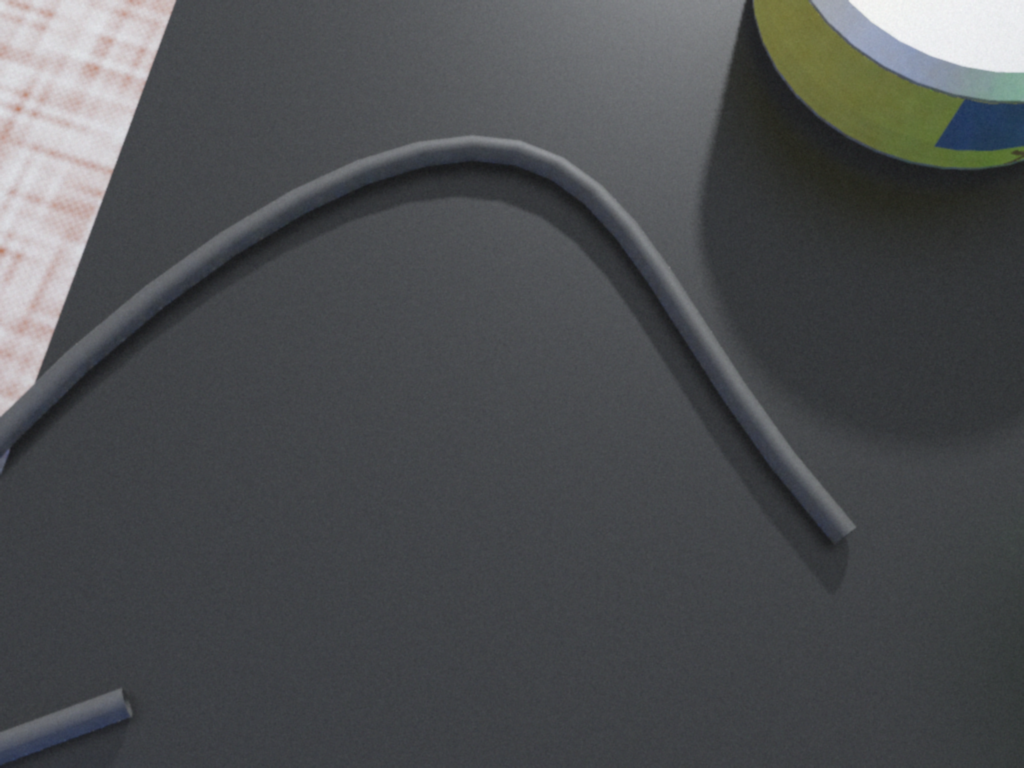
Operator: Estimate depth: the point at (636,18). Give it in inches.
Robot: 12.4 inches
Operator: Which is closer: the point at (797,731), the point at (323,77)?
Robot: The point at (797,731)
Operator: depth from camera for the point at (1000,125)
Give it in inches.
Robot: 11.1 inches
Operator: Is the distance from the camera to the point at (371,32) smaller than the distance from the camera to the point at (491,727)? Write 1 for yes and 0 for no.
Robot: 0
